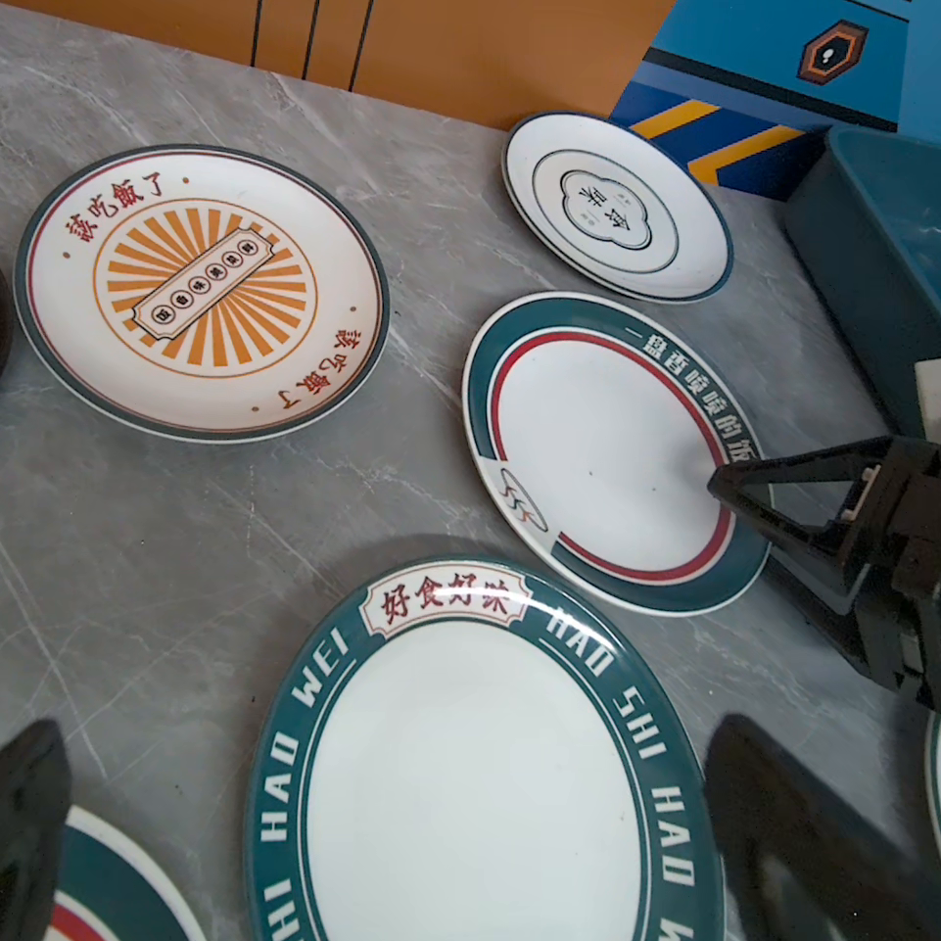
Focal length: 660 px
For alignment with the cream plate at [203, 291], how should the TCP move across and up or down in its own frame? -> left: 9.8cm, down: 2.6cm
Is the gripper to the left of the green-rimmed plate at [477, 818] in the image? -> yes
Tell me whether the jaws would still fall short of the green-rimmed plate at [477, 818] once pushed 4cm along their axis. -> yes
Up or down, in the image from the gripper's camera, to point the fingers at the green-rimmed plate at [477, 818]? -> down
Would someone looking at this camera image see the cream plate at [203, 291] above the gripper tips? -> yes
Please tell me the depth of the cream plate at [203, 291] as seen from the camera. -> 33.7cm
